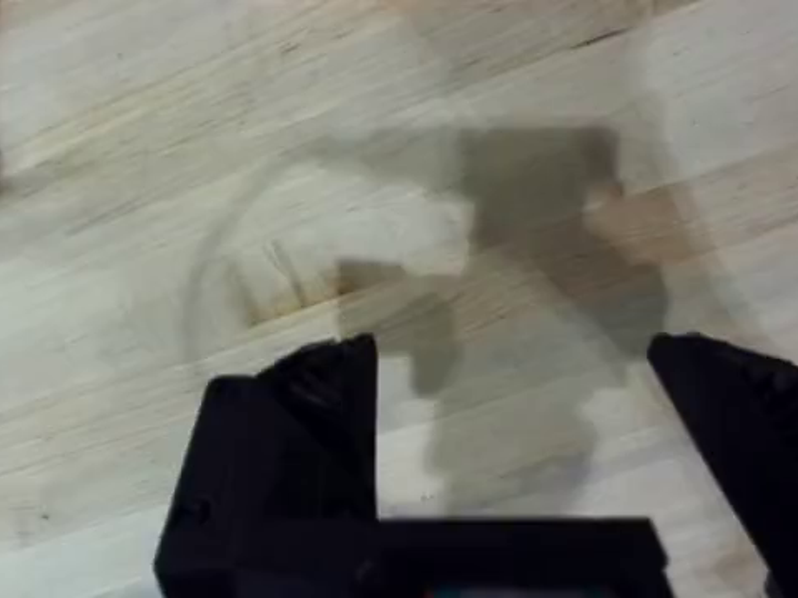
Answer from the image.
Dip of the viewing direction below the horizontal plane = 83°
